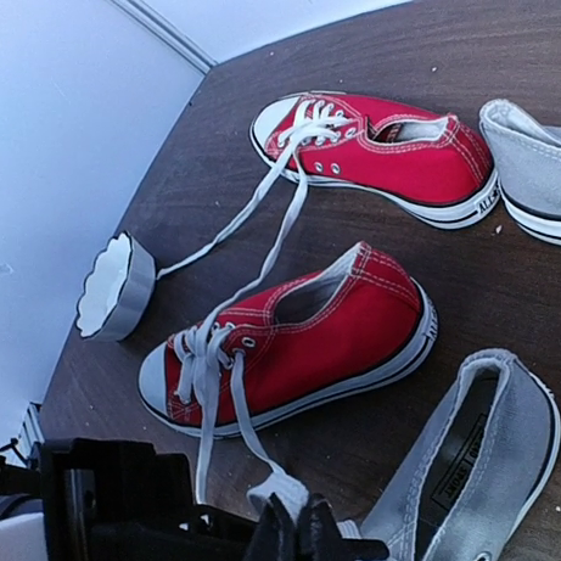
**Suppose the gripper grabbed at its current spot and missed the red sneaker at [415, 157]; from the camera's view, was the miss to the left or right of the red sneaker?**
Left

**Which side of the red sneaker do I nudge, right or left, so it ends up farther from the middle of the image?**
Left

